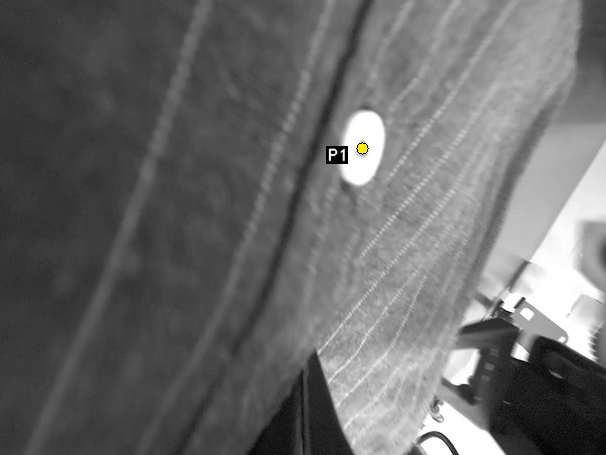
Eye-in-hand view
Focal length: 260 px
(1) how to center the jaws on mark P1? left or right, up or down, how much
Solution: right: 0.017 metres; up: 0.074 metres
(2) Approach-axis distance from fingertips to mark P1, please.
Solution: 0.006 metres
